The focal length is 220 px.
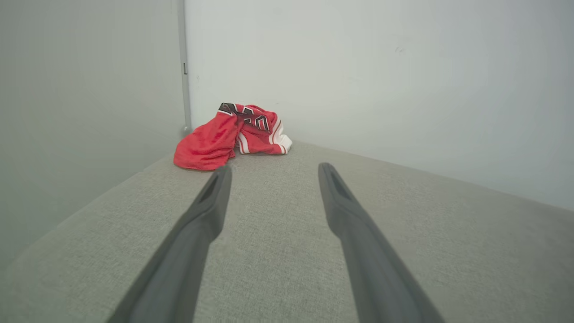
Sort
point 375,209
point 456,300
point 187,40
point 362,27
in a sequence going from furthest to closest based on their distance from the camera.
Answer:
1. point 187,40
2. point 362,27
3. point 375,209
4. point 456,300

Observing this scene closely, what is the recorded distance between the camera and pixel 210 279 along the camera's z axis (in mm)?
218

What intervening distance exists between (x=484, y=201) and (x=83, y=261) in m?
0.617

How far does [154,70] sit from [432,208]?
0.763 meters

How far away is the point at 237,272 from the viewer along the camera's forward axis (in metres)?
0.226

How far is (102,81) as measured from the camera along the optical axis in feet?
1.642

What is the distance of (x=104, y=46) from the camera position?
1.590ft

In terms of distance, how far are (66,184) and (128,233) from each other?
0.387 metres

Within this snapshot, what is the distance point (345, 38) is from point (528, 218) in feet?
1.844

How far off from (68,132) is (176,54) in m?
0.381

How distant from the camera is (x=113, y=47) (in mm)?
505

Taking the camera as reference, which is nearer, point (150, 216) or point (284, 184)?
point (150, 216)

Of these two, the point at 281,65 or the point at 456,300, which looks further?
the point at 281,65

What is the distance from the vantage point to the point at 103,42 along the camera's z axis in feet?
1.571

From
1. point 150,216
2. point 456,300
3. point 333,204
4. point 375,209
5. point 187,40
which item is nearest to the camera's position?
point 333,204

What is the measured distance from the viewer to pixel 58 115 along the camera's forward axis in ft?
1.412

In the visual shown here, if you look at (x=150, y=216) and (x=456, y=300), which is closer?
(x=456, y=300)

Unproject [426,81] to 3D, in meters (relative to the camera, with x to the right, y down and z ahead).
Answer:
(0.383, -0.204, 0.593)

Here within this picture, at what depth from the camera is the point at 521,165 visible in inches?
23.77

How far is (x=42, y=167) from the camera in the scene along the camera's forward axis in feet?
1.388

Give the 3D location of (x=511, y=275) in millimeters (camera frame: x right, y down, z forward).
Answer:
(275, 147, 251)

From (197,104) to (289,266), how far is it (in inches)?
28.75

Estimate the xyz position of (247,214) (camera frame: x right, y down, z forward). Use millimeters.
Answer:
(-52, 79, 293)
